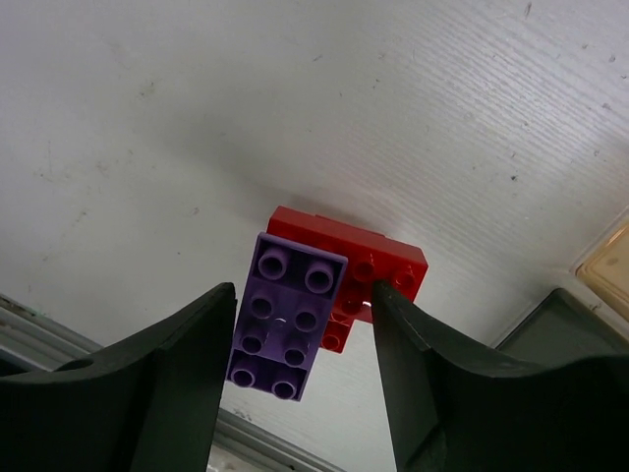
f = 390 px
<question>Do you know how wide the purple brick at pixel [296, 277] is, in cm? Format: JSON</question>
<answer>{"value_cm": 3.1}</answer>
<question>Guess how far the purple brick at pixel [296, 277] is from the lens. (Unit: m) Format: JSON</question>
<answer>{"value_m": 0.139}</answer>
